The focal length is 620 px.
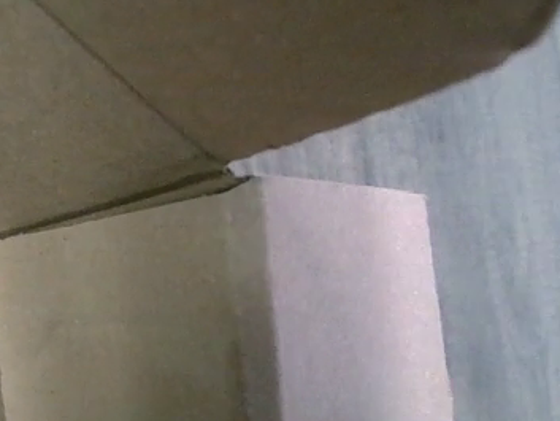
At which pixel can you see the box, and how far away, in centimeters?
(222, 409), 7.7 centimeters

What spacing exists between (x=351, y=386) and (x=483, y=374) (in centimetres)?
25.7

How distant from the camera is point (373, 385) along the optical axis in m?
0.097

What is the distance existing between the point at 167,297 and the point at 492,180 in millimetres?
306

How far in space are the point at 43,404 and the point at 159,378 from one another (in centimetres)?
3.1

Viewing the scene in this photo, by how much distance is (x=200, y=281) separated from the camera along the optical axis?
0.258 feet

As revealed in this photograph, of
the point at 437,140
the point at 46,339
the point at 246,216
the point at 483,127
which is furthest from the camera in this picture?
the point at 483,127

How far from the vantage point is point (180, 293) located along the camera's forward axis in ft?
0.266

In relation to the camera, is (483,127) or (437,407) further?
(483,127)

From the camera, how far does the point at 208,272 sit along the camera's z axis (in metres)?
0.078

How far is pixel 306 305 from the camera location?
0.083 m

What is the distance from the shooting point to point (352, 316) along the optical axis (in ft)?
0.307

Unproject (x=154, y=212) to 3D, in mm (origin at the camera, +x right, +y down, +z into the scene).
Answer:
(-17, 0, 84)

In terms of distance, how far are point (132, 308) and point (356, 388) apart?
0.035 meters

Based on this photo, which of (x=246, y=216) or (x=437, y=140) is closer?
(x=246, y=216)

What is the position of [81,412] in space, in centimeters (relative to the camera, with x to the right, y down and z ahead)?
(-3.2, 3.2, 9.4)

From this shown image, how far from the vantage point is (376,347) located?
0.326 ft

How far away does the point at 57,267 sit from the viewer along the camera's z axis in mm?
97
